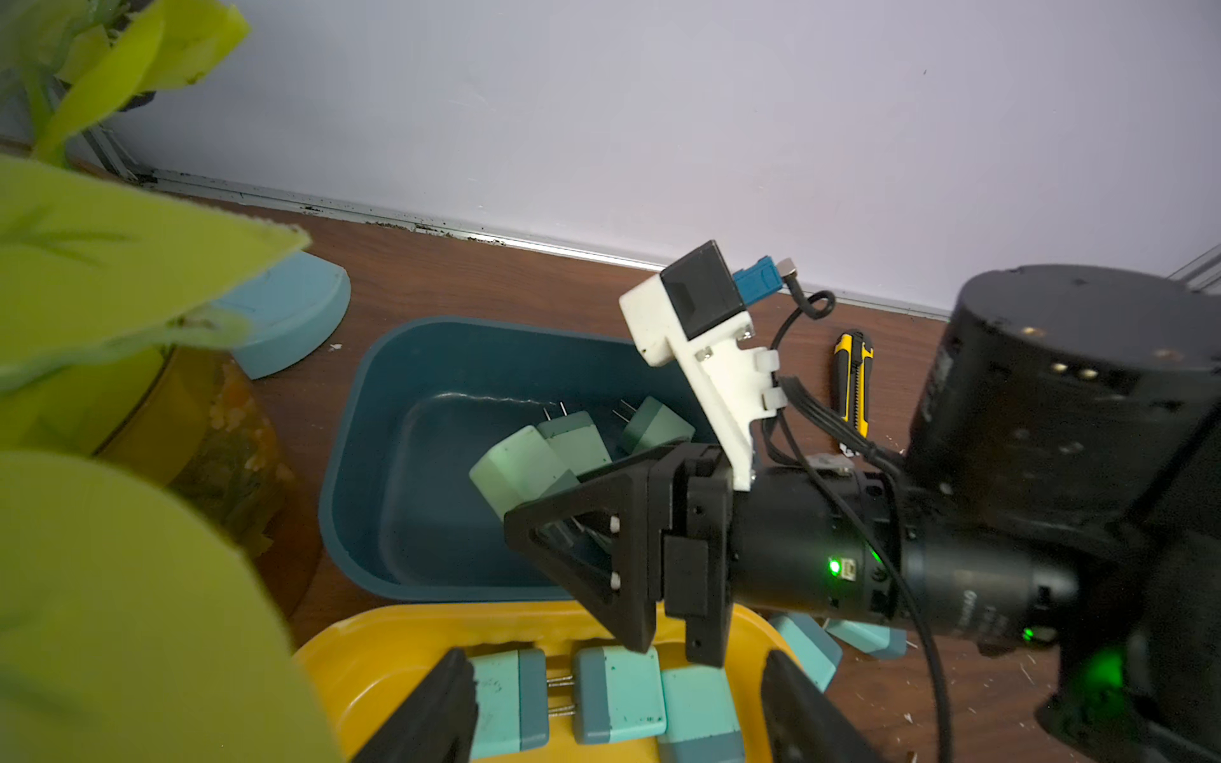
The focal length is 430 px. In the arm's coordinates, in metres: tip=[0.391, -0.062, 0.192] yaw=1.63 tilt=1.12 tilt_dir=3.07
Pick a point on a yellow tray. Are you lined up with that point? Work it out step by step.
Yellow tray: pixel (397, 661)
Where the gripper would land if lowered vertically: (532, 708)
Gap right in the image ≈ -0.069 m
Gap up in the image ≈ 0.018 m
Image right, in the arm's axes = (cos(yaw), sin(yaw)) = (cos(1.63), sin(1.63)) = (-0.059, 0.998)
Image up, in the arm's axes = (-sin(yaw), cos(yaw)) = (-0.998, -0.059)
Move = gap right × image right + gap up × image up = -0.069 × (-0.059, 0.998) + 0.018 × (-0.998, -0.059) = (-0.014, -0.070) m
Goal = tip + move = (0.391, -0.062) + (-0.014, -0.070) = (0.377, -0.132) m
Length of the move = √((-0.014)² + (-0.070)²) = 0.071 m
Lined up (within 0.02 m)? 0.071 ≥ 0.02, so no
